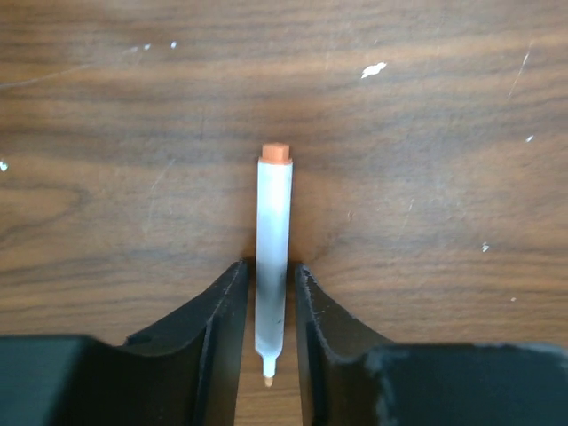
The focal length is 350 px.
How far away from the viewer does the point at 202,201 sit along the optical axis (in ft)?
0.465

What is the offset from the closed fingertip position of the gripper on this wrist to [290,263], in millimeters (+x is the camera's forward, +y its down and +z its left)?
(1, -4, -9)

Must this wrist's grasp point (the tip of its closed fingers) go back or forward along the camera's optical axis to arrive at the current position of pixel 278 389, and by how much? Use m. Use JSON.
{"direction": "forward", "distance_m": 0.021}

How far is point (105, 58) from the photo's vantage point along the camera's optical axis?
126mm

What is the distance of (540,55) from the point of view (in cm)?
12.5

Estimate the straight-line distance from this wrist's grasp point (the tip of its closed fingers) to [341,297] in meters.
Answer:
0.034

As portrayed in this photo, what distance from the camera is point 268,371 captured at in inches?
6.39

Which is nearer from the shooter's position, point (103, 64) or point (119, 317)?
point (103, 64)

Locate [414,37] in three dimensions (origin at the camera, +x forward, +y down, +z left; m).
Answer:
(0.123, -0.064, -0.045)

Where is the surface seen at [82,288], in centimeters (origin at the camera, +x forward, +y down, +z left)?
(15.4, 3.3, 9.3)

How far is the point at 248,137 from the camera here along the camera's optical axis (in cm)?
13.4

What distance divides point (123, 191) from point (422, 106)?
122 millimetres

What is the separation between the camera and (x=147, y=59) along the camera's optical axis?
0.414 feet

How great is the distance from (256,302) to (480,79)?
126 millimetres

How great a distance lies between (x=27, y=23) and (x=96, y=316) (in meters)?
0.121

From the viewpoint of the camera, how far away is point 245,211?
143 millimetres

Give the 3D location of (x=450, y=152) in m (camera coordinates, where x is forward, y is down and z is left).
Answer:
(0.135, -0.025, -0.063)

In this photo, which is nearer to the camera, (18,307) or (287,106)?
(287,106)

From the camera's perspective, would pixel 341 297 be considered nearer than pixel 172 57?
No

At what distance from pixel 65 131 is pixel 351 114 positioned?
0.366ft

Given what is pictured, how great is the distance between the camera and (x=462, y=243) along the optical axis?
14.6 centimetres

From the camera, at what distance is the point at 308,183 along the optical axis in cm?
13.9

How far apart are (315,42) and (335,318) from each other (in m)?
0.096

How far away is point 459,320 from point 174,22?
0.171 metres

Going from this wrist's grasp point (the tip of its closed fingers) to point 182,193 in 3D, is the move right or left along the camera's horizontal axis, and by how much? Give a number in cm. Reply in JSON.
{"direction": "left", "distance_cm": 3.6}
